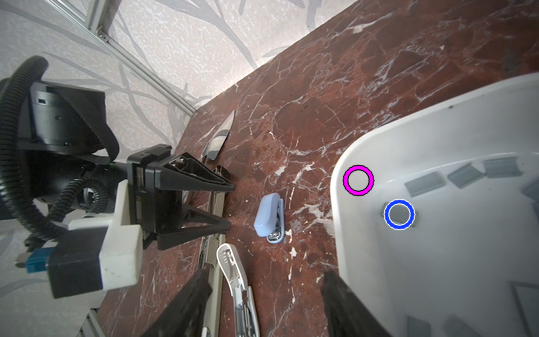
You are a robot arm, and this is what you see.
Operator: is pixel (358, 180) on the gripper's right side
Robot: yep
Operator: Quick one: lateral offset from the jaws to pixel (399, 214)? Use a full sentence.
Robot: Centering the tool tip on pixel (399, 214) calls for a sideways translation of 13 cm to the right.
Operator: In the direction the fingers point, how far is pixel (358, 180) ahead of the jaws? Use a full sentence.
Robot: Ignoring sideways offset, pixel (358, 180) is ahead of the fingertips along the approach axis by 10 cm.
